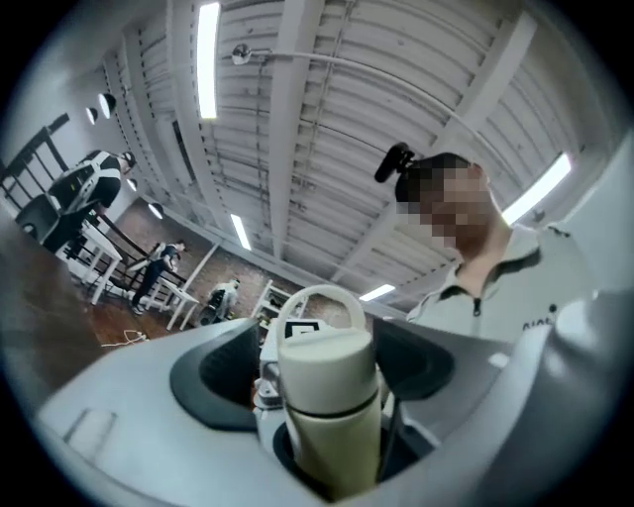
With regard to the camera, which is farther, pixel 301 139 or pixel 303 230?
pixel 303 230

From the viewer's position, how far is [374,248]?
101.91 inches

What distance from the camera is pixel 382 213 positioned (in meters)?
1.873

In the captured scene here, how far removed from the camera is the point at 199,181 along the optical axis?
225.9 cm

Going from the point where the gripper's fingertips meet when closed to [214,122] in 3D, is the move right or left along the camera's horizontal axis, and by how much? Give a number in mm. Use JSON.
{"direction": "left", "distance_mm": 1505}

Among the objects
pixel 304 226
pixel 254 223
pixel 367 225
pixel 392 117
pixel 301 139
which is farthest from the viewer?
pixel 254 223

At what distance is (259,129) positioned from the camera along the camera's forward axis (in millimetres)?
1514

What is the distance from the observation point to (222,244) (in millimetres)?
3777

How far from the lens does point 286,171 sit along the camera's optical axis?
5.851 feet

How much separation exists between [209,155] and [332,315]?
450.6 cm

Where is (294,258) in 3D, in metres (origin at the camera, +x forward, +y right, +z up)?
(3.957, -0.625, -0.327)

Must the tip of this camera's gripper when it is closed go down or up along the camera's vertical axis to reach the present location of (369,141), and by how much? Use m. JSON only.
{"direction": "up", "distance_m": 1.133}

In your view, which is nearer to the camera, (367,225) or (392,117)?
(392,117)

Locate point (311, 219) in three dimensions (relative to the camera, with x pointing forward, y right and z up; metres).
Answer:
(2.577, -0.113, 0.481)

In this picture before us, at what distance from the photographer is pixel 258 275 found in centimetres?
372.5

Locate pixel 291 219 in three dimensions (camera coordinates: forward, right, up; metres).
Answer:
(2.763, -0.495, 0.519)

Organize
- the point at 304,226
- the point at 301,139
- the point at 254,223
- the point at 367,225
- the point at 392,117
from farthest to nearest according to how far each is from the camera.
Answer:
1. the point at 254,223
2. the point at 304,226
3. the point at 367,225
4. the point at 301,139
5. the point at 392,117

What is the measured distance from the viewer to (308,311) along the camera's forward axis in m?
3.659

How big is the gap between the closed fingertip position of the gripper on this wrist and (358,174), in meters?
1.846

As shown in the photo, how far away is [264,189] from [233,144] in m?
0.870

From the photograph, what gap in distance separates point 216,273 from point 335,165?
3.716 m

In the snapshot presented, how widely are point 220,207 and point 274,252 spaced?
1726 millimetres

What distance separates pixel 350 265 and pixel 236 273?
2.862 m

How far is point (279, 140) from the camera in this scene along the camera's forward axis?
129.3 cm

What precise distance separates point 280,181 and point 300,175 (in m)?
0.305

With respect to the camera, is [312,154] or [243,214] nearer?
[312,154]

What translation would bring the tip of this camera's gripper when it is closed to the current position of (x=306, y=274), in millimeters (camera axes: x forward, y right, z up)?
(3713, -305, -676)
